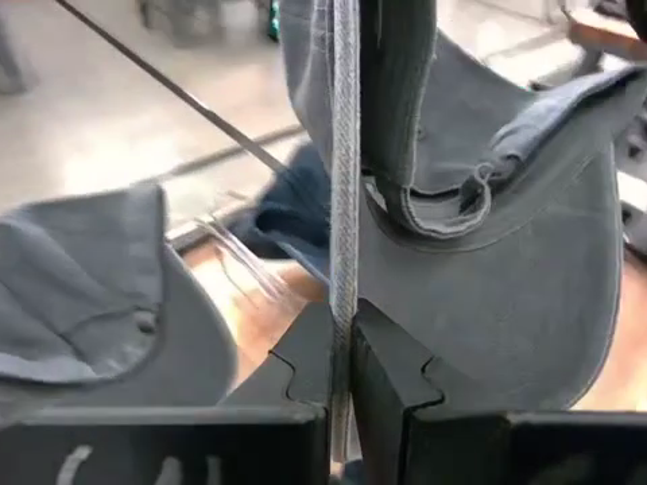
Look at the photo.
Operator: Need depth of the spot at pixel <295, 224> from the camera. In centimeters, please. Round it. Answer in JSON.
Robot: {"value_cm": 45}
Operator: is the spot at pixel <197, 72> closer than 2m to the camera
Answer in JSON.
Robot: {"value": false}
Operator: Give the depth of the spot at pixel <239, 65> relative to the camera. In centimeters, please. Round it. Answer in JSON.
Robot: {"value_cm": 309}
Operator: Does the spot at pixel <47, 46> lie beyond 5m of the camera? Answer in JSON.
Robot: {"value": false}
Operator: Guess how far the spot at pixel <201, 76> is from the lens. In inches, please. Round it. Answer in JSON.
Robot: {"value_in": 114}
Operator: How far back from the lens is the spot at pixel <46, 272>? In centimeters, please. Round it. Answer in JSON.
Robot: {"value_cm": 32}
